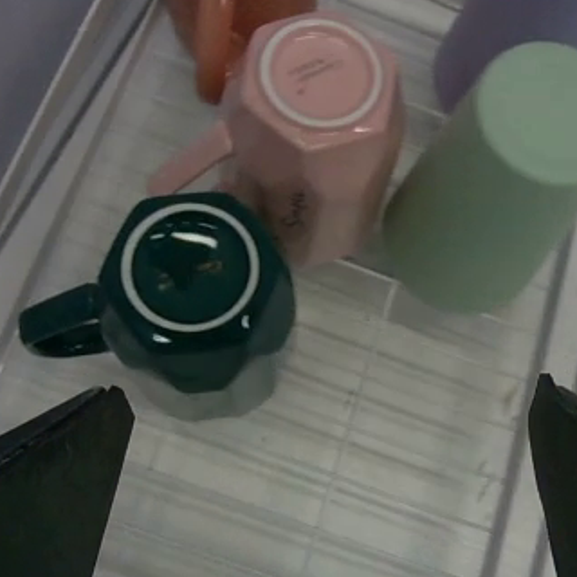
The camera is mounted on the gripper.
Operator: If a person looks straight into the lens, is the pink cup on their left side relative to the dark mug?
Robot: yes
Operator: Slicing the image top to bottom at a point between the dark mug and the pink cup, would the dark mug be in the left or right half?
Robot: left
